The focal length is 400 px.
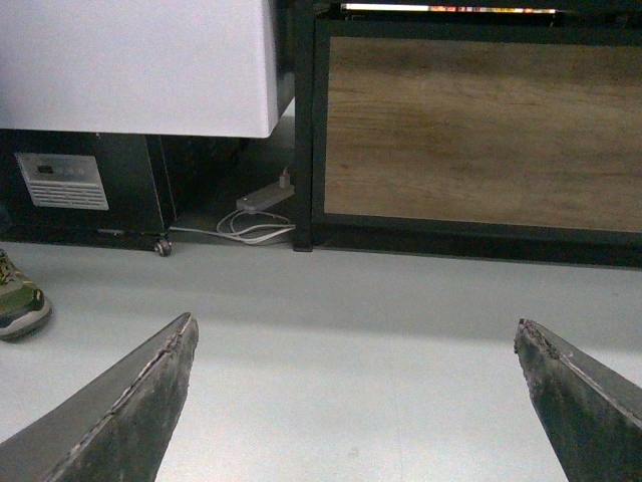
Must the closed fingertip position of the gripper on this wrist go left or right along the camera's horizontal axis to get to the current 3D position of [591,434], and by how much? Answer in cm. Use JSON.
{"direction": "right", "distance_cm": 4.3}

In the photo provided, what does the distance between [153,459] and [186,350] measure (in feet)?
0.074

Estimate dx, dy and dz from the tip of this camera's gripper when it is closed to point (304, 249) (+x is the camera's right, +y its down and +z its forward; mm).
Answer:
(-52, -11, 967)

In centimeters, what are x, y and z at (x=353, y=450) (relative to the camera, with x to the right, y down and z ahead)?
(5.3, 32.6, 63.3)

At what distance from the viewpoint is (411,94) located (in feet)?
2.776

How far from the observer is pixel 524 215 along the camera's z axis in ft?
3.190

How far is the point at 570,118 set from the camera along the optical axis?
84.4 centimetres

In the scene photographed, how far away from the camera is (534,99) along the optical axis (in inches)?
32.68

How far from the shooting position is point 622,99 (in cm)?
81.6

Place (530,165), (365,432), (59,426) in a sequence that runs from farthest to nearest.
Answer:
(530,165) > (365,432) > (59,426)

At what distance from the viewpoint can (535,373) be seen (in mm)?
91

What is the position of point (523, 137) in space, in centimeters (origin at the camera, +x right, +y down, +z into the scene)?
(44.5, -23.8, 87.2)

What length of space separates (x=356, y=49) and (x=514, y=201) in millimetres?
509

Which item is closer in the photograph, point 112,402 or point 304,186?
point 112,402

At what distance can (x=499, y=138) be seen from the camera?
34.56 inches

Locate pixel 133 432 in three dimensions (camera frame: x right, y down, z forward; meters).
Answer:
(-0.034, 0.034, 0.073)

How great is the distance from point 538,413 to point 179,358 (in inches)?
3.24

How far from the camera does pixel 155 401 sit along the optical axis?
0.079 m

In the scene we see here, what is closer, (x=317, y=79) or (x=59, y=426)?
(x=59, y=426)

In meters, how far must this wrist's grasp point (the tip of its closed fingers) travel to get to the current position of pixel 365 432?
0.631

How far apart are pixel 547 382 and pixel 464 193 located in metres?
0.928

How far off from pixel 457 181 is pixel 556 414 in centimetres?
91.6

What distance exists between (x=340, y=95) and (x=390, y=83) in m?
0.108

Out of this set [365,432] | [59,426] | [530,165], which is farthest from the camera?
[530,165]

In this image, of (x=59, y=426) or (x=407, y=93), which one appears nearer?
(x=59, y=426)

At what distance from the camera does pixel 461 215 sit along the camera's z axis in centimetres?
98.7

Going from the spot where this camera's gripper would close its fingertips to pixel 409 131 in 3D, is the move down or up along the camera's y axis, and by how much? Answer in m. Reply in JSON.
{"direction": "up", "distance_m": 0.276}
